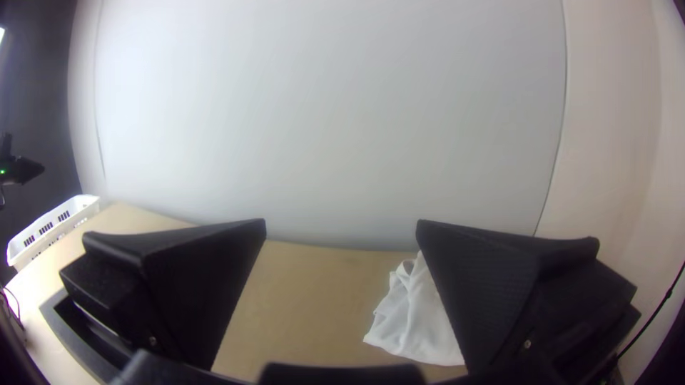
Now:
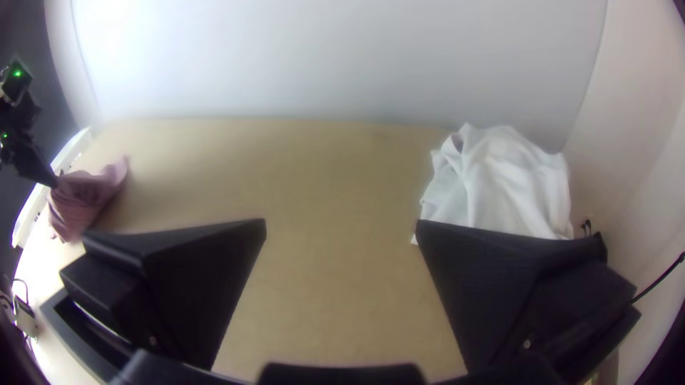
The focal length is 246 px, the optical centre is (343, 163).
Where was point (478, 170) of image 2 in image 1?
[421, 289]
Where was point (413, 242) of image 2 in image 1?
[365, 340]
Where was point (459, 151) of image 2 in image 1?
[409, 273]
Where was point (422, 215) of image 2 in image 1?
[373, 323]
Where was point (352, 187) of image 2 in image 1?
[322, 300]
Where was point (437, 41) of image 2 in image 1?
[403, 176]
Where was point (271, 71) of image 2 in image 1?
[264, 195]
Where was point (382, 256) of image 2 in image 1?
[340, 350]
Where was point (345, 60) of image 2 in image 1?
[326, 193]
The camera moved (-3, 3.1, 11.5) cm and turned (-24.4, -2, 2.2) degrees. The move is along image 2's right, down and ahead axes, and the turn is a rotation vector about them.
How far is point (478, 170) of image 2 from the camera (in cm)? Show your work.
Match in image 1: (421, 289)
Lens distortion: too large to triangulate
Depth by eye ~ 28.6 cm
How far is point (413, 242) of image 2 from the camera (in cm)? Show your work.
Match in image 1: (365, 340)
Lens distortion: too large to triangulate
Depth by eye ~ 26.8 cm
